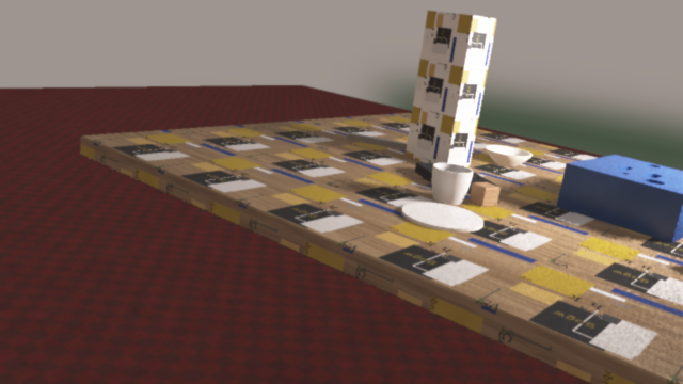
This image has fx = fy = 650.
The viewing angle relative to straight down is 74°.
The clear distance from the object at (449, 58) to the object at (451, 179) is 14.8 cm.
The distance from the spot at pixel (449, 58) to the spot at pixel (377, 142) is 22.4 cm.
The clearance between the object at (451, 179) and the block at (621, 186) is 13.8 cm.
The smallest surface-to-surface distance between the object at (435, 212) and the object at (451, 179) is 1.6 cm.
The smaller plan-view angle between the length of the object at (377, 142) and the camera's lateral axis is 17°.
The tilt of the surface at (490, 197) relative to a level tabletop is 90°.
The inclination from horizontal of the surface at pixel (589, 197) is 90°.
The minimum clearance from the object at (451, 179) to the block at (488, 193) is 0.7 cm.
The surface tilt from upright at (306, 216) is 90°.
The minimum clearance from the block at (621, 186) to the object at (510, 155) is 14.5 cm.
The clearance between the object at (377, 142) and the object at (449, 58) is 1.3 cm.
